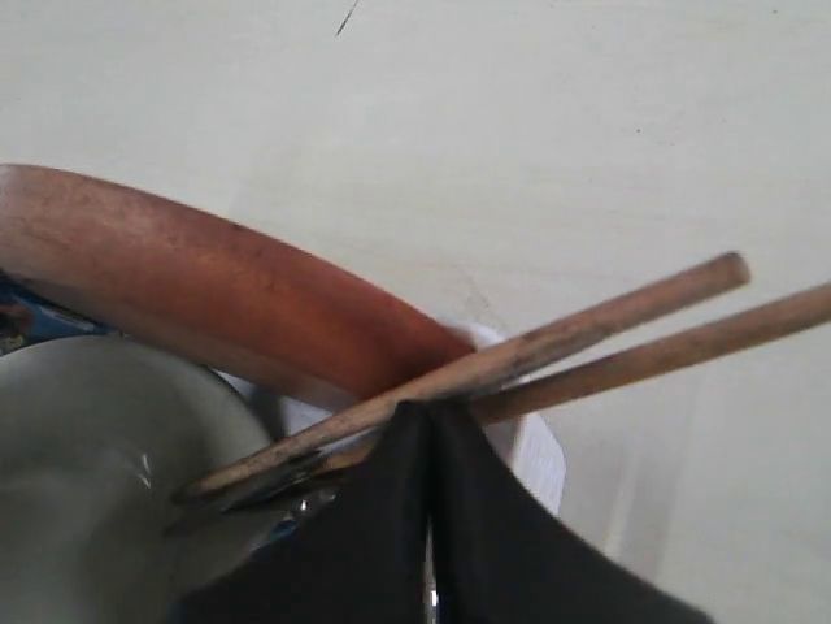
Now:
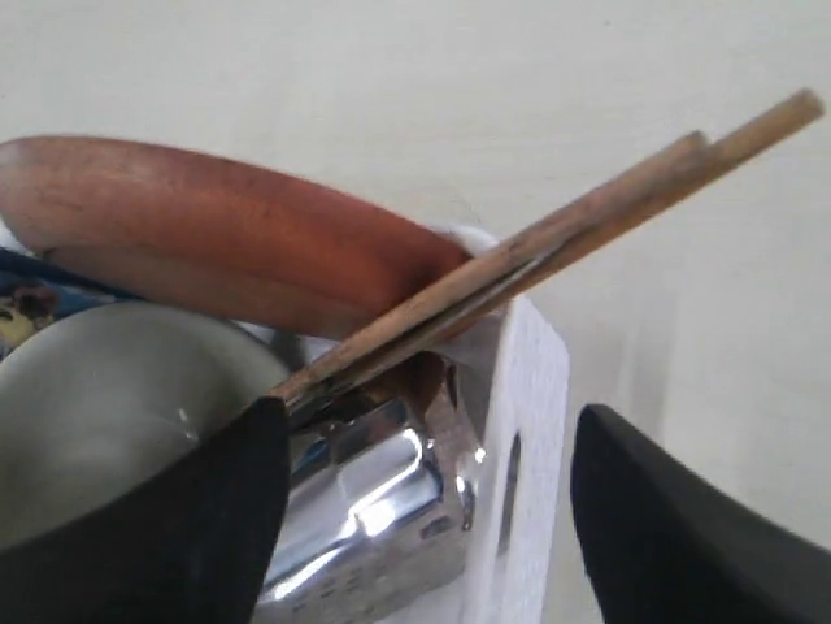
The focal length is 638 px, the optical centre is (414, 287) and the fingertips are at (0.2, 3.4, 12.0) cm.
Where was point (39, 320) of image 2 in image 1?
[8, 340]
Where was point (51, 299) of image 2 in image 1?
[24, 319]
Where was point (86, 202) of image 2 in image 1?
[74, 242]
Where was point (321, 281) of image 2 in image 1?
[316, 363]
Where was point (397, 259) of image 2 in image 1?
[396, 345]
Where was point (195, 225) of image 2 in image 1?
[189, 287]
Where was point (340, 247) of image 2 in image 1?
[340, 330]
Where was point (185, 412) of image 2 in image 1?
[147, 459]
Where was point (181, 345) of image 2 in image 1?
[156, 390]
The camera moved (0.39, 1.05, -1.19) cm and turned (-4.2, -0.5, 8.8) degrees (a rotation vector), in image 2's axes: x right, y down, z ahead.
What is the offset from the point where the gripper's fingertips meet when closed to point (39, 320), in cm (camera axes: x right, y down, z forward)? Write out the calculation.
Same point in image 1: (8, 340)
Lens distortion: small
Corrected for the turn = (8, 340) rotated by (4.2, 0.5, -8.8) degrees = (28, 353)
Shift in y = 353 - 320 = 33 px
Pixels from centre = 353 - 287 = 66 px
Depth = (focal length * move down - pixels from centre * move ahead) / shift = (638 * 1.05 - 66 * (-1.19)) / 33 = (669.9 - (-78.54)) / 33 = 748.44 / 33 = 22.7 cm
Right of the camera = (x - centre x) * depth / focal length = (39 - 414) * 22.7 / 638 = -13.3 cm
Down from the camera = (y - centre y) * depth / focal length = (320 - 287) * 22.7 / 638 = 1.2 cm
From the fingertips = (right, down, depth) - fingertips = (-13.3, 1.2, 22.7) - (0.2, 3.4, 12.0) = (-13.5, -2.2, 10.7) cm
Would closing now pinch that exact spot? no
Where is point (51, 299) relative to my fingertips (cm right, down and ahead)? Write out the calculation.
Same point in image 1: (24, 319)
Lens distortion: small
Corrected for the turn = (24, 319) rotated by (4.2, 0.5, -8.8) degrees = (39, 331)
Shift in y = 331 - 299 = 32 px
Pixels from centre = 331 - 287 = 44 px
Depth = (focal length * move down - pixels from centre * move ahead) / shift = (638 * 1.05 - 44 * (-1.19)) / 32 = (669.9 - (-52.36)) / 32 = 722.26 / 32 = 22.6 cm
Right of the camera: about -12.7 cm
Down from the camera: about 0.4 cm
From the fingertips = (right, down, depth) - fingertips = (-12.7, 0.4, 22.6) - (0.2, 3.4, 12.0) = (-12.9, -3.0, 10.6) cm
Would closing now pinch that exact spot? no
